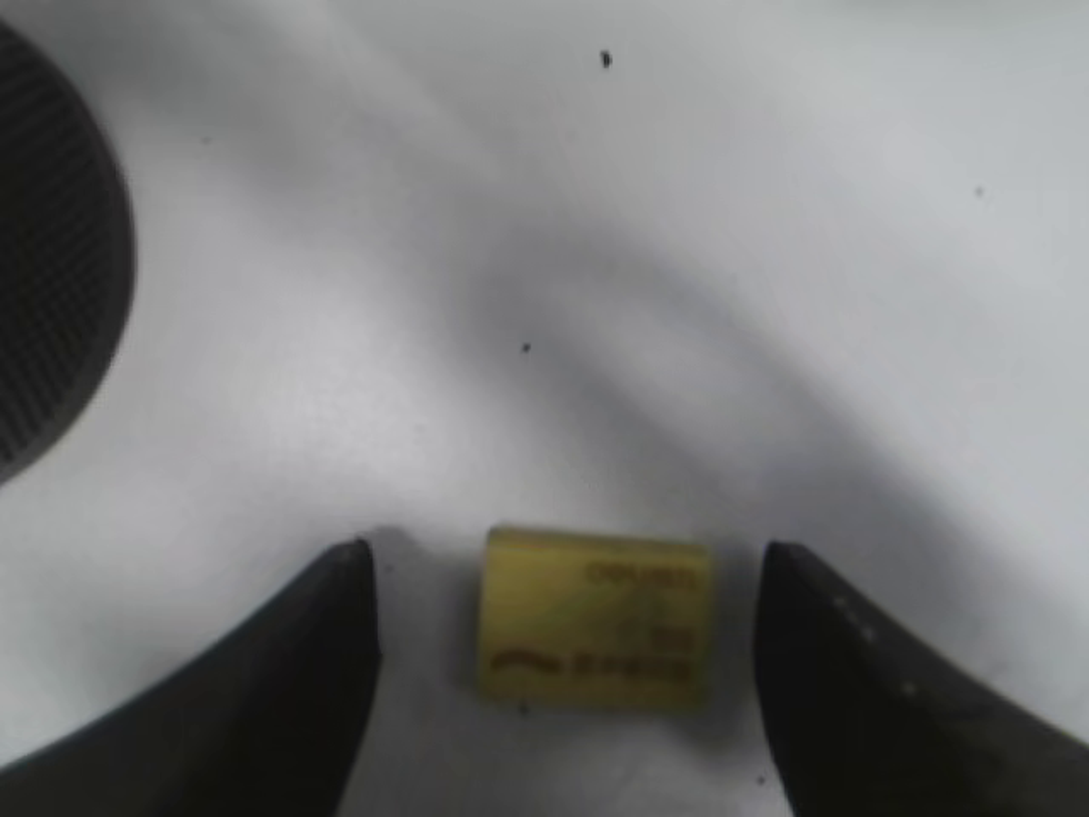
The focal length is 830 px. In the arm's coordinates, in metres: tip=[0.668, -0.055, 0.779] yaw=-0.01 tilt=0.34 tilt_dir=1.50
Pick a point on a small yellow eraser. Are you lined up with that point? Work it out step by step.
Small yellow eraser: pixel (591, 617)
Going straight down, the gripper lands at: (564, 623)
Error right in the image ≈ 0.004 m
Error up in the image ≈ 0.001 m
Image right, in the arm's axes = (cos(yaw), sin(yaw)) = (cos(-0.01), sin(-0.01)) = (1.000, -0.010)
Image up, in the arm's axes = (-sin(yaw), cos(yaw)) = (0.010, 1.000)
Move = error right × image right + error up × image up = 0.004 × (1.000, -0.010) + 0.001 × (0.010, 1.000) = (0.004, 0.001) m
New position = tip + move = (0.668, -0.055) + (0.004, 0.001) = (0.672, -0.054) m
Distance to move = √(0.004² + 0.001²) = 0.004 m
Lined up (within 0.02 m)? 0.004 < 0.02, so yes
